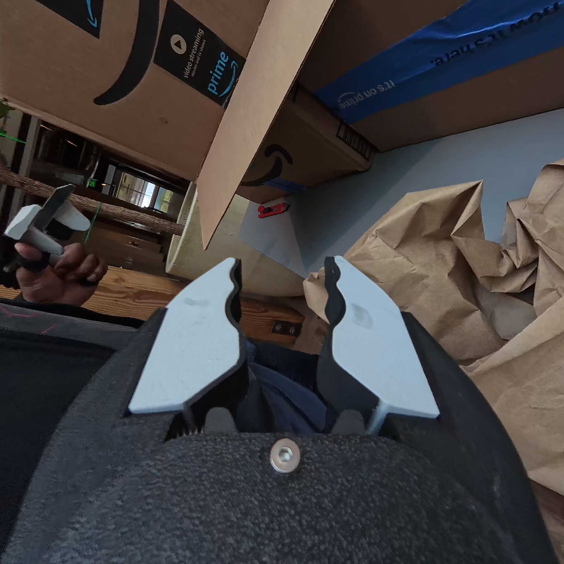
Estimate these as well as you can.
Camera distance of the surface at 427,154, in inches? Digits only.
13.0

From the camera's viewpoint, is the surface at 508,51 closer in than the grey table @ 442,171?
yes

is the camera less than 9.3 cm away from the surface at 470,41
no

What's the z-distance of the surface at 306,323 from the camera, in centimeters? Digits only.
160.8

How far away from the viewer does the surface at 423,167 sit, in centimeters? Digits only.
33.2

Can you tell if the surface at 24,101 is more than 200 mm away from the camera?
yes

